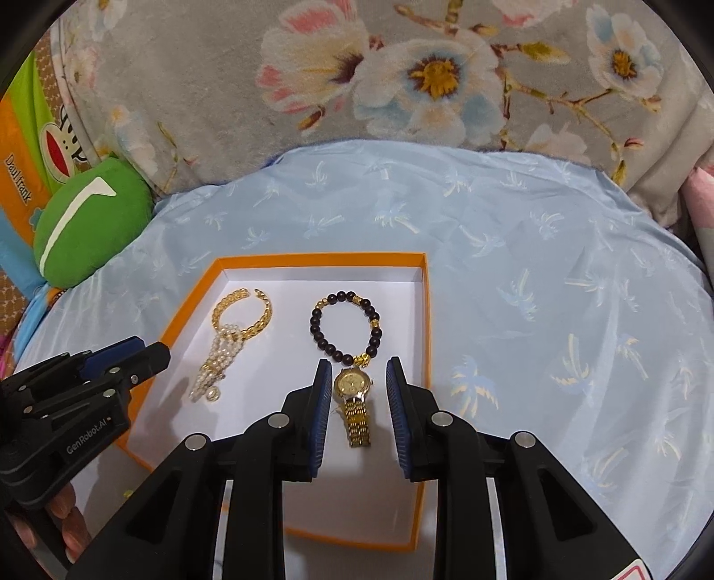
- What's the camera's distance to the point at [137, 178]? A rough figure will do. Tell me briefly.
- The camera is separated from the point at [137, 178] by 430 mm.
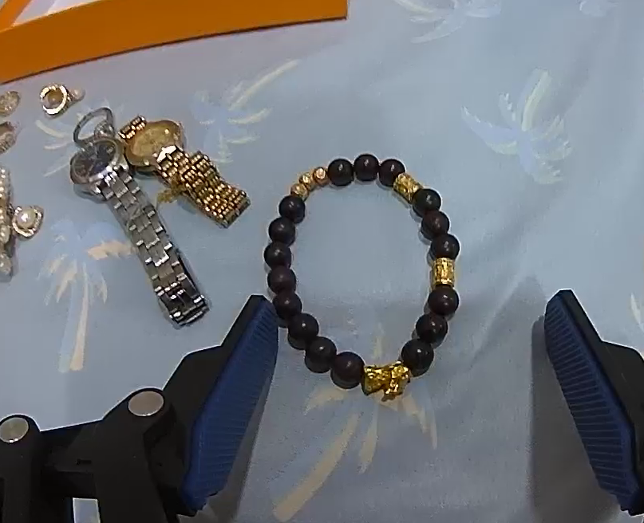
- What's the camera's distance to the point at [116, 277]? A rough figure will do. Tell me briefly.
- The camera is separated from the point at [116, 277] by 153 mm.
